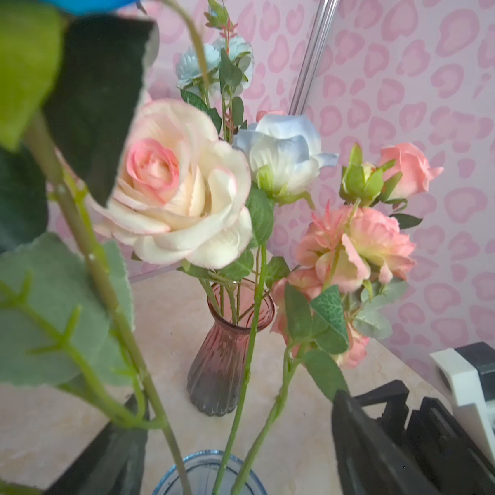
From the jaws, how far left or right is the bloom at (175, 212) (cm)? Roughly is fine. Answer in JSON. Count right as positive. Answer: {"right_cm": -3}
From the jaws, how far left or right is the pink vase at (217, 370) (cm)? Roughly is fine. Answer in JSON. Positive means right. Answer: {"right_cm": -3}
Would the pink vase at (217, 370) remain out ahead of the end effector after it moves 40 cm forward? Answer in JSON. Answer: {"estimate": false}
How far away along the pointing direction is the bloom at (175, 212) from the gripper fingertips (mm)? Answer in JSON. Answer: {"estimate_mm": 56}
